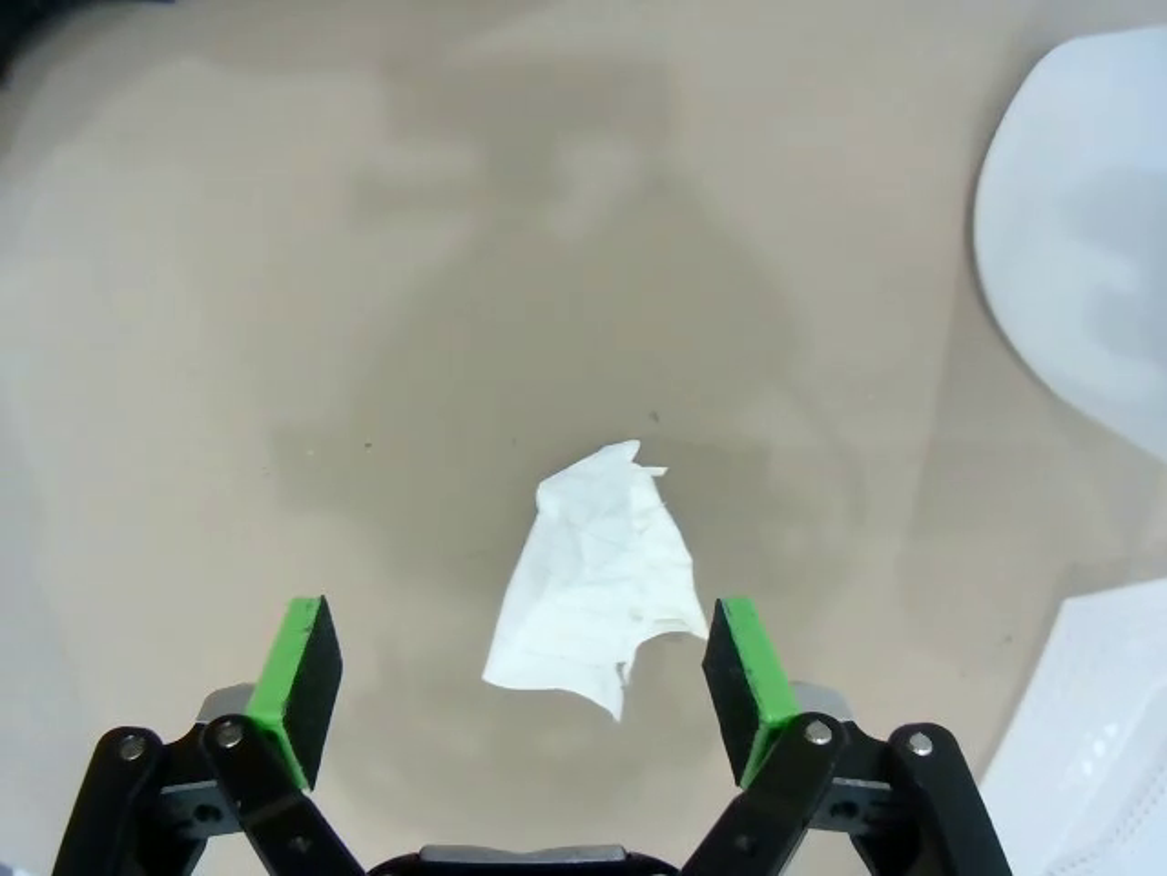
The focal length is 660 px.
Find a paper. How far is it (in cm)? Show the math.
Location: (569, 570)
Opposite edges: (522, 551), (695, 599)
Apparent size = sqrt((695 - 522)^2 + (599 - 551)^2) = 180 px
True size ≈ 6.0 cm
Distance = focal length * true size / apparent size = 660 * 6.0 / 180 = 22.0 cm
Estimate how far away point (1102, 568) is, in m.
0.23
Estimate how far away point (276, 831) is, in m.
0.07
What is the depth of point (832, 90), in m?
0.16
